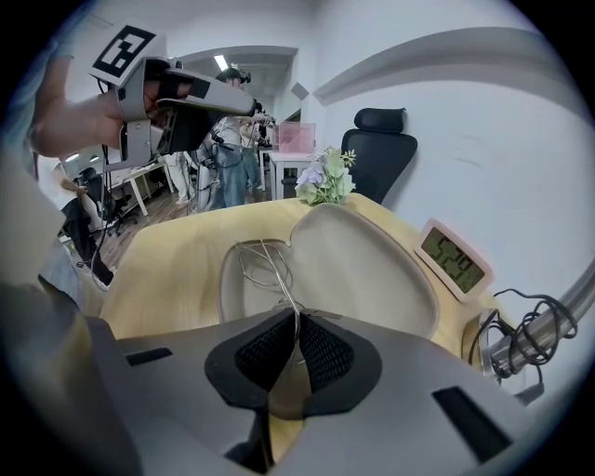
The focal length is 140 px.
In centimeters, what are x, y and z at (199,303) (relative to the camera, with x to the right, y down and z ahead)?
(-10.4, 6.7, 12.0)

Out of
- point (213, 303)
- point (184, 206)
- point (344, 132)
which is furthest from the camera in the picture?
point (184, 206)

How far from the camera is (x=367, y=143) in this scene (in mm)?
702

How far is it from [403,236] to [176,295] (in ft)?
1.248

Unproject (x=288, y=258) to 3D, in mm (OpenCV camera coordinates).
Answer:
(-13, 23, 162)

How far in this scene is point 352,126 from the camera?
93.0 centimetres

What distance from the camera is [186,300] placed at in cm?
11.9

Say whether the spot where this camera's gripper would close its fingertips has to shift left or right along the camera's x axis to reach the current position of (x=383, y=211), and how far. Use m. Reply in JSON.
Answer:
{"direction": "right", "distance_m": 0.231}

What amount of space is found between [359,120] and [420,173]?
20.01 inches

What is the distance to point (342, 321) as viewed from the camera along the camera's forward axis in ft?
0.271

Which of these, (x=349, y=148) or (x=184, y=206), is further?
(x=184, y=206)

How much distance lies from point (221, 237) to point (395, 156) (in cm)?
82.4

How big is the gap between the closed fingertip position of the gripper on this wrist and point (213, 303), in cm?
8.4

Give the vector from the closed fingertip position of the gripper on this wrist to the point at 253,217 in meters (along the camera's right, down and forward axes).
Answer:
(-0.082, -0.095, 0.153)

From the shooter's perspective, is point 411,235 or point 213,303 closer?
point 213,303

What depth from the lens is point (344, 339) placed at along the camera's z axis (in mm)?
62

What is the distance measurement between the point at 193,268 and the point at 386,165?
2.843 ft

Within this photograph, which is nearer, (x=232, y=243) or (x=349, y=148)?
(x=232, y=243)

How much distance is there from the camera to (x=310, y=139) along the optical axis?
1.138 meters

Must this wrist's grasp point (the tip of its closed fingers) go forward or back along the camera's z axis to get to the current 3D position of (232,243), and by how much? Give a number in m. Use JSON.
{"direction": "forward", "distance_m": 0.091}

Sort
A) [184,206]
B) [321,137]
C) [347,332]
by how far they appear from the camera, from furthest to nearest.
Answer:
[184,206]
[321,137]
[347,332]

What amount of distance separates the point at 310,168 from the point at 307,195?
5.9 cm

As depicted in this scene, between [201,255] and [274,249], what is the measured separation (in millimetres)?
106

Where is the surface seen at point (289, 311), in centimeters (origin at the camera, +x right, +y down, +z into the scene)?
(-0.7, 5.5, 9.8)

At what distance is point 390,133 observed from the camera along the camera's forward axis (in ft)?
1.885

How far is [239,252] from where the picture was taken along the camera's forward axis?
0.172 m

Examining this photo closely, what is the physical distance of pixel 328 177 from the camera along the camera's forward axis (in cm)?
28.0
